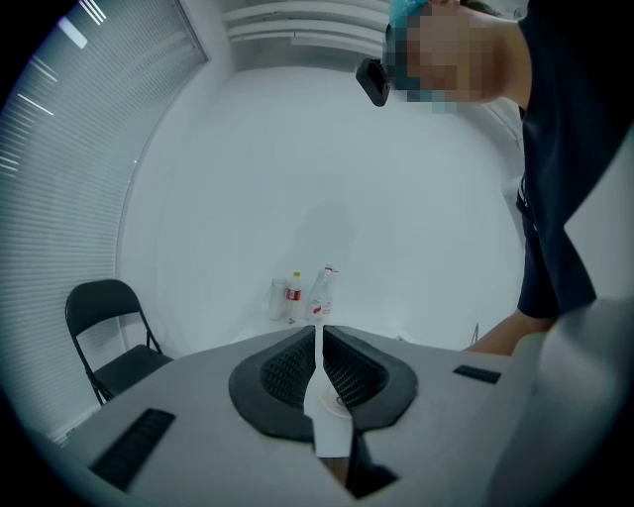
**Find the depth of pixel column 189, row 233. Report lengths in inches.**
roughly 27.9 in

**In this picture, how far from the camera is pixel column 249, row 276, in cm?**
roughly 71.0 cm

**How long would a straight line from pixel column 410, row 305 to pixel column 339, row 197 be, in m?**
roughly 0.718 m

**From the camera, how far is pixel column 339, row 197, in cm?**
roughly 75.1 cm

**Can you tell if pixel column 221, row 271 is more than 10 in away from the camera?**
yes

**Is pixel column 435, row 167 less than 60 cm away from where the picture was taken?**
no

